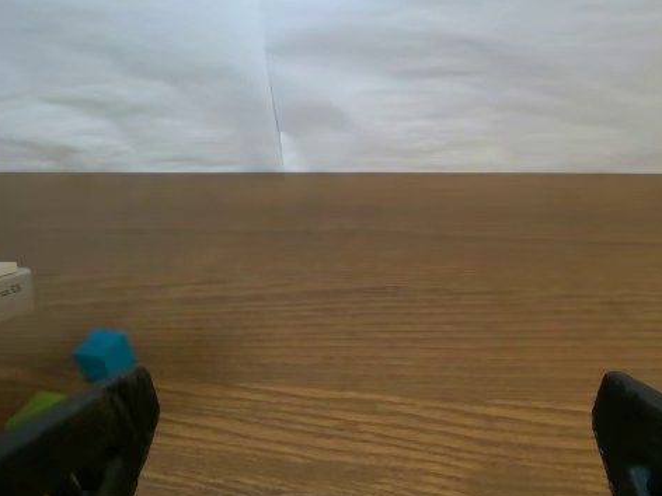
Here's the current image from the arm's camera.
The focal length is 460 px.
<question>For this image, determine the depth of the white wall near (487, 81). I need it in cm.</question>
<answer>The white wall near (487, 81) sits about 54.3cm away.</answer>
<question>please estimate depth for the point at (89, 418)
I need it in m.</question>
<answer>It's 0.082m away.</answer>
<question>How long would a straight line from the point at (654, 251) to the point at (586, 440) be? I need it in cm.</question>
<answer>Around 24.8cm, point to point.</answer>
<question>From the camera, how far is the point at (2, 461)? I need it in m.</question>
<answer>0.068m from the camera.</answer>
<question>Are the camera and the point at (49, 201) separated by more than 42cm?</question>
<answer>yes</answer>
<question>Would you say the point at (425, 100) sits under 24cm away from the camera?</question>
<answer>no</answer>
